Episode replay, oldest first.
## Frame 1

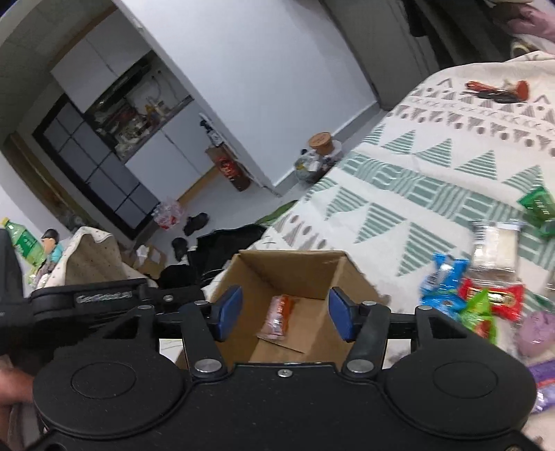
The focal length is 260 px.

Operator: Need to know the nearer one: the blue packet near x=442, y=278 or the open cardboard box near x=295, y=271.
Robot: The blue packet
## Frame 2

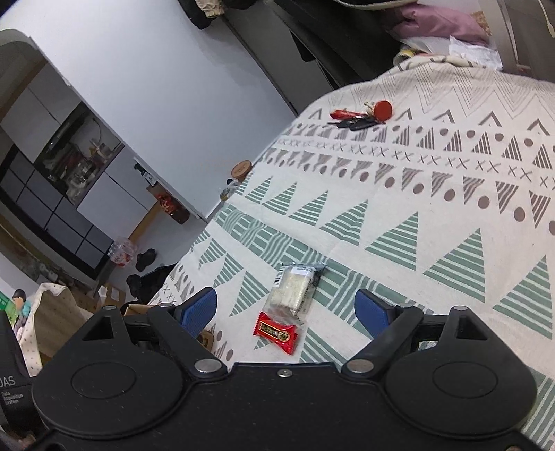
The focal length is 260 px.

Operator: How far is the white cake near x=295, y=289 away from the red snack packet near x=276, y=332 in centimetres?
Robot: 5.7 centimetres
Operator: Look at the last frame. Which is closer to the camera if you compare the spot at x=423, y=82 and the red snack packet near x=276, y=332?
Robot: The red snack packet near x=276, y=332
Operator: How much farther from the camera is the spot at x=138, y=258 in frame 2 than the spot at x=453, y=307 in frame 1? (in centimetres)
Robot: 158.3 centimetres
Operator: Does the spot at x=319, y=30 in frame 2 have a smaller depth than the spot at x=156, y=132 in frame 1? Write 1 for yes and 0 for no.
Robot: 1
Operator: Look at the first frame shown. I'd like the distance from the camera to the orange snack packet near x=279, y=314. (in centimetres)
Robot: 30.6 centimetres
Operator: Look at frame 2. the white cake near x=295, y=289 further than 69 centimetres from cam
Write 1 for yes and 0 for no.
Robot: 0
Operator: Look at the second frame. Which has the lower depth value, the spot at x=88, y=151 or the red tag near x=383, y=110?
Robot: The red tag near x=383, y=110
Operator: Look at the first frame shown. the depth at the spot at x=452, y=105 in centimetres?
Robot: 39.1 centimetres
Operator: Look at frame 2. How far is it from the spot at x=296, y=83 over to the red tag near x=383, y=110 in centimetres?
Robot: 117.7 centimetres
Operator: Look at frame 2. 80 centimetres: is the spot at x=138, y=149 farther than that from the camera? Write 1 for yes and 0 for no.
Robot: 1
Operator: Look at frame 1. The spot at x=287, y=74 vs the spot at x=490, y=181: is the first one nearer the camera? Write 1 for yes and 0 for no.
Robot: 0
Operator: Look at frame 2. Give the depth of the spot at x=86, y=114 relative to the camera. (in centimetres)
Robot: 199.3 centimetres
